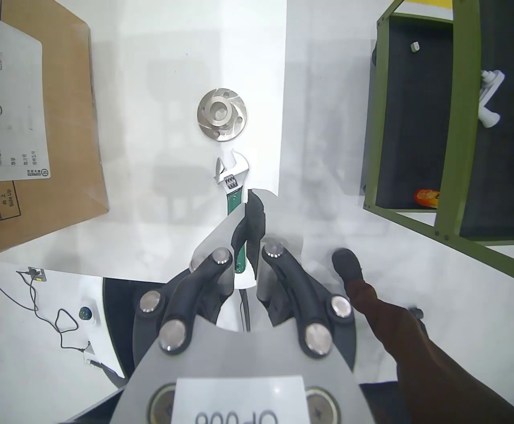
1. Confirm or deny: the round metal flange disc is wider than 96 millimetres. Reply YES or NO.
NO
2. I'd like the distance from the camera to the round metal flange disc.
207 millimetres
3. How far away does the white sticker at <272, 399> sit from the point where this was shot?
46 millimetres
